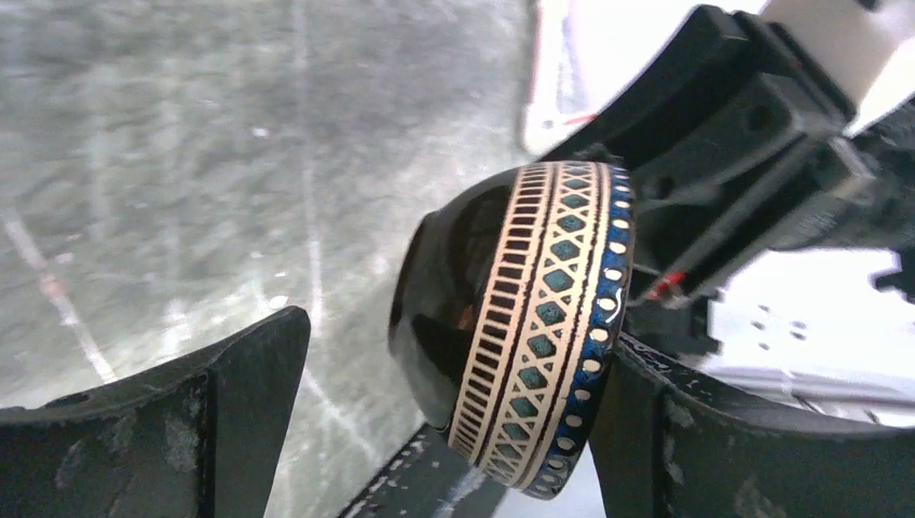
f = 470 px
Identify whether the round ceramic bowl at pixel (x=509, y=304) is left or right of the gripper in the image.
right
